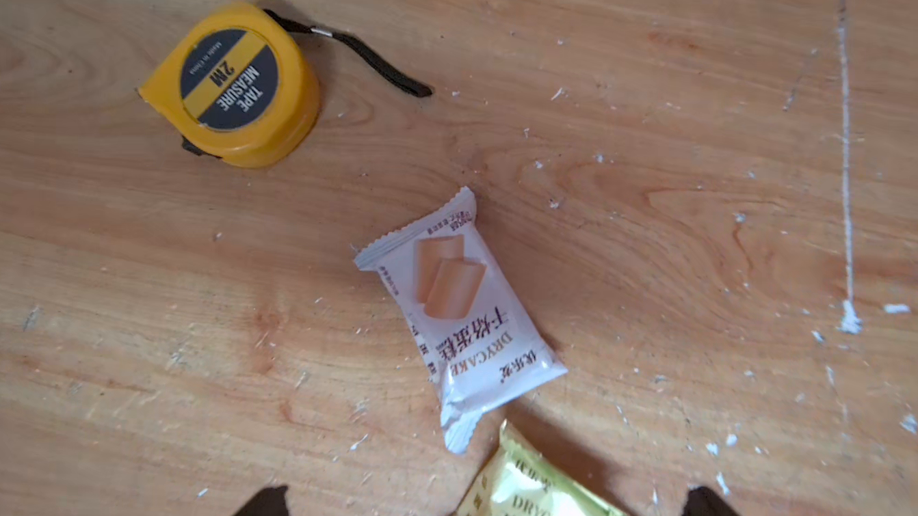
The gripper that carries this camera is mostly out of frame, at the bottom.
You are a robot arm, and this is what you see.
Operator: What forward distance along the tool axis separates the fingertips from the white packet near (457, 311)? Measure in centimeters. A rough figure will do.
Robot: Roughly 8 centimeters ahead of the tips.
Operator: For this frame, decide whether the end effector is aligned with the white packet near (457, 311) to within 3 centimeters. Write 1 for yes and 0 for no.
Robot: 1
